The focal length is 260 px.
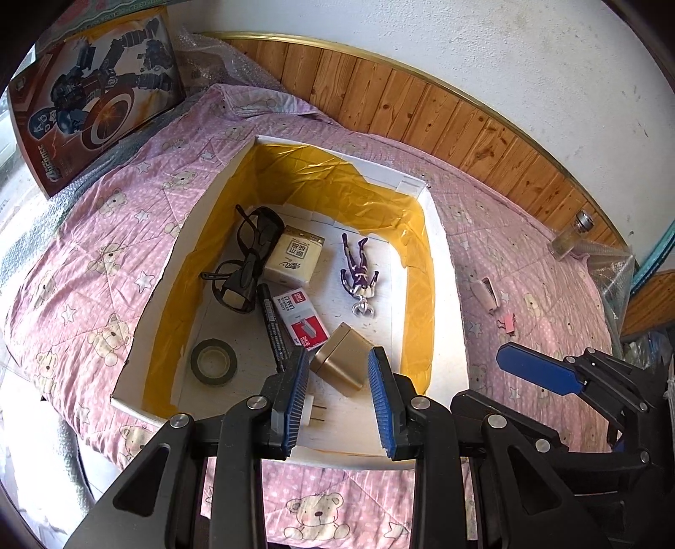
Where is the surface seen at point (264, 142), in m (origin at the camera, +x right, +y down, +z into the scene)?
(-0.087, -0.170, 0.266)

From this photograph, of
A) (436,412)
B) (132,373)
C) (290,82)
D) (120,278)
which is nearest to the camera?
(436,412)

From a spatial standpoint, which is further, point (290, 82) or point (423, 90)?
point (290, 82)

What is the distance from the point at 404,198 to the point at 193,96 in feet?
2.002

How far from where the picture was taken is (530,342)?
366 millimetres

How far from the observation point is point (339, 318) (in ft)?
0.977

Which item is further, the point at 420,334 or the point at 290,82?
the point at 290,82

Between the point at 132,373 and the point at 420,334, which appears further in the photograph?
the point at 420,334

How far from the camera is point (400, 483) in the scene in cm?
20.7

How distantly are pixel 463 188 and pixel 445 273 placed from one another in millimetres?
507

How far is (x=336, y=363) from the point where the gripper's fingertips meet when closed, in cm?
9.6

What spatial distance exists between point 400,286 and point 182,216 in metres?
0.324

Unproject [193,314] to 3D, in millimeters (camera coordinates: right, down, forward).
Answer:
(-139, 28, 224)

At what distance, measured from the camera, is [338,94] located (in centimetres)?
54.2

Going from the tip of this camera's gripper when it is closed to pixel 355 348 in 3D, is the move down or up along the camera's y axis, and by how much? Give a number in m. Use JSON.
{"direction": "down", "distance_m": 0.022}

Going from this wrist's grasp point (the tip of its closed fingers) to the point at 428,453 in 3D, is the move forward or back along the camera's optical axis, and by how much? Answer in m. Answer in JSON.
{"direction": "back", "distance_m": 0.075}

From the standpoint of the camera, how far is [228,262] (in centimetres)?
26.6

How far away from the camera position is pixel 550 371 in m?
0.103

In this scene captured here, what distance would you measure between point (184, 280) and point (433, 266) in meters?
0.232

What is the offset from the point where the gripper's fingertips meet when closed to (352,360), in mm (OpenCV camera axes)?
(14, 31, 96)

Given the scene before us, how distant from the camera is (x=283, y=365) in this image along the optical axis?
224 mm

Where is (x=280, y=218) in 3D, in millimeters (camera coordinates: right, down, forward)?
(-74, -89, 324)

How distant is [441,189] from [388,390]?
0.583 metres

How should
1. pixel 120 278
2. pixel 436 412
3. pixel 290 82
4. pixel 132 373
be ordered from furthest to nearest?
pixel 290 82 → pixel 120 278 → pixel 132 373 → pixel 436 412

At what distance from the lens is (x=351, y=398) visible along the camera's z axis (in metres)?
0.251

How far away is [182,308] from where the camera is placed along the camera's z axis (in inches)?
7.58

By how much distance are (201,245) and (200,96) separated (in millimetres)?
550
